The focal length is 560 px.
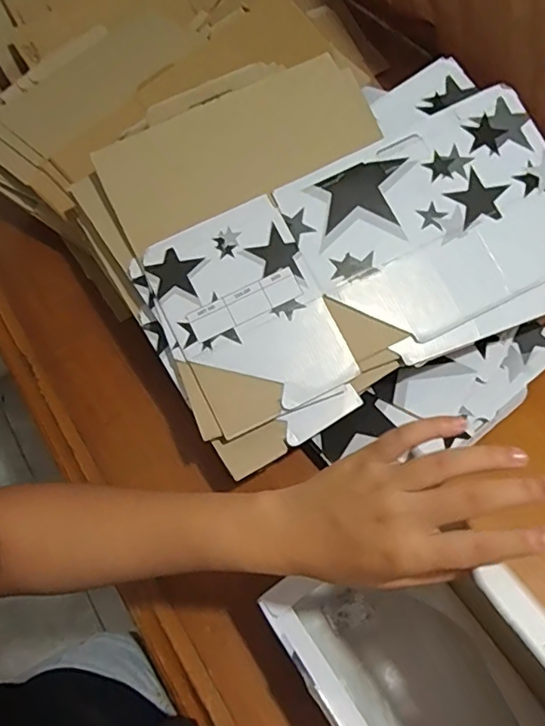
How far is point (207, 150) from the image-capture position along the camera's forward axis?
62.1 centimetres

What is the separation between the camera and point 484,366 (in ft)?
1.898

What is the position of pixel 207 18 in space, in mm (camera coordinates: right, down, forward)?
(-88, -471, 759)

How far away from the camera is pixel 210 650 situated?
497 mm

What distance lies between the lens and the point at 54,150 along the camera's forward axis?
0.752 m

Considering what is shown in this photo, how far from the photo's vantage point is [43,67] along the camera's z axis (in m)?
0.725

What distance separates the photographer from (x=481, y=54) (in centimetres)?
73.0

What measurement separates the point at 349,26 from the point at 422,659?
0.886 meters

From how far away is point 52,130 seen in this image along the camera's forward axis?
0.741 m

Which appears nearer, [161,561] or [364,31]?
[161,561]

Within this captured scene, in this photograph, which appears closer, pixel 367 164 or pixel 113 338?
pixel 367 164

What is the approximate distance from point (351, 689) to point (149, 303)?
388 millimetres

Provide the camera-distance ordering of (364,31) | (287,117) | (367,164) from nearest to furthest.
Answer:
(367,164) → (287,117) → (364,31)

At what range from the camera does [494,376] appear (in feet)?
1.889

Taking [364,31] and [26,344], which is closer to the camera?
[26,344]

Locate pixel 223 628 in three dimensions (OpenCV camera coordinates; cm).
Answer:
(-4.4, 24.0, 50.5)

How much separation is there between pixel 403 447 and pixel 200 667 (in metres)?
0.323

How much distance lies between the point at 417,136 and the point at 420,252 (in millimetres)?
119

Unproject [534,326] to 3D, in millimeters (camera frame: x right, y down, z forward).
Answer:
(284, -40, 602)

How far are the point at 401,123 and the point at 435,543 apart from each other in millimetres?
441

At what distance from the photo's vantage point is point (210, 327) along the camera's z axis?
518 mm

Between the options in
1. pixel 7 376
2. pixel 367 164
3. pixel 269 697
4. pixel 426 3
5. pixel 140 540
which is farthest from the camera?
pixel 7 376

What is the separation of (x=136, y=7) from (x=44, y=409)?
0.599 metres
